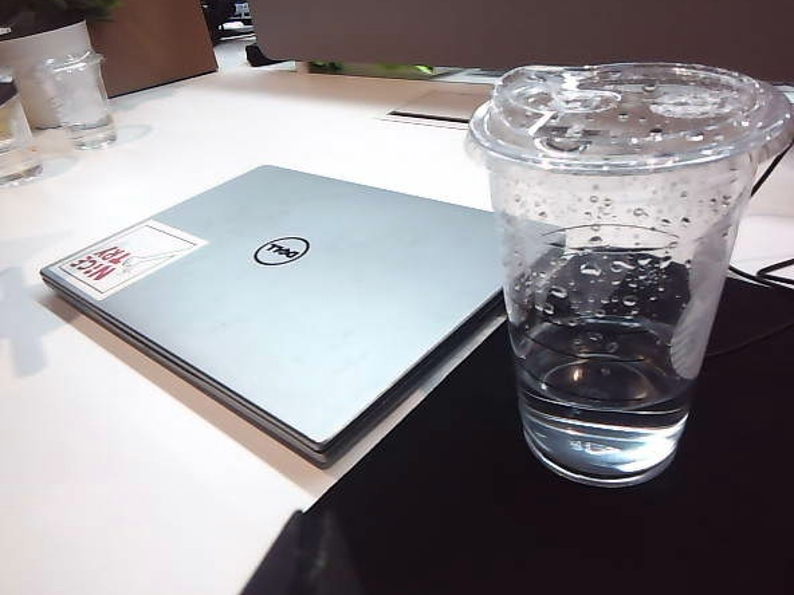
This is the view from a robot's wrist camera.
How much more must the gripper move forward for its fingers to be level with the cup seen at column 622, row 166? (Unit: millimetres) approximately 96 millimetres
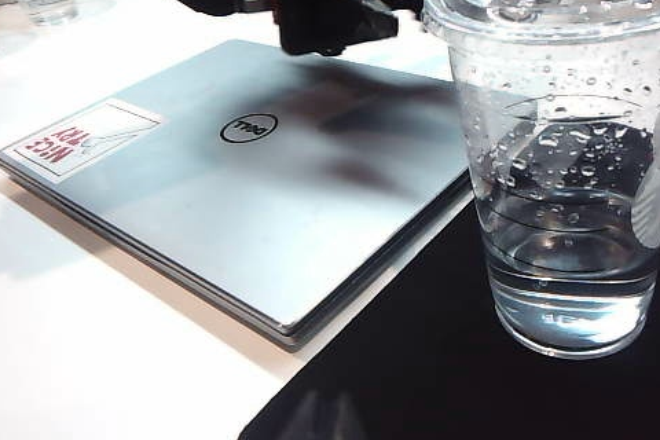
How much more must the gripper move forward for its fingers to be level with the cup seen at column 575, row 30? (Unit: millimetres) approximately 102 millimetres
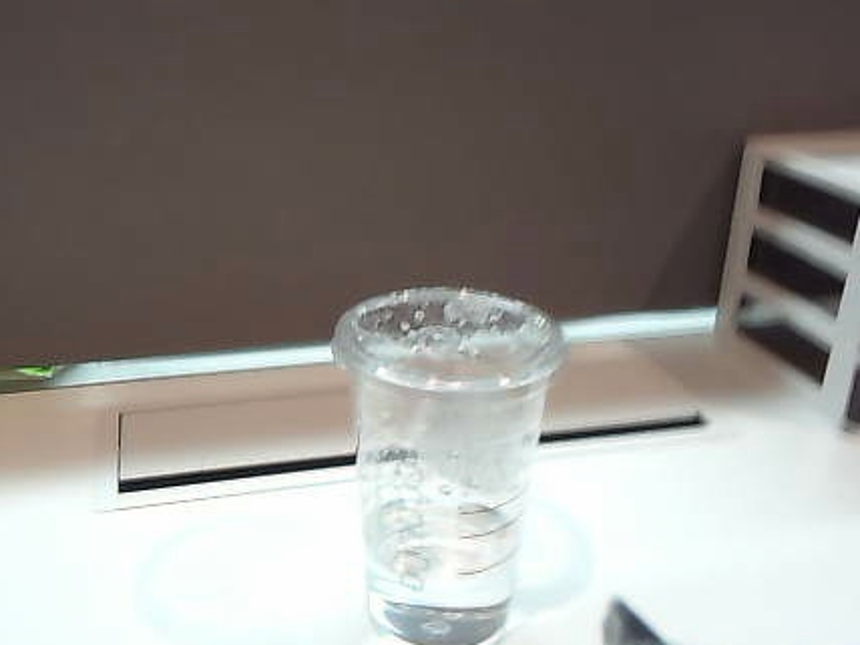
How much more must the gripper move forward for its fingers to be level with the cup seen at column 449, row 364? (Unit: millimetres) approximately 233 millimetres
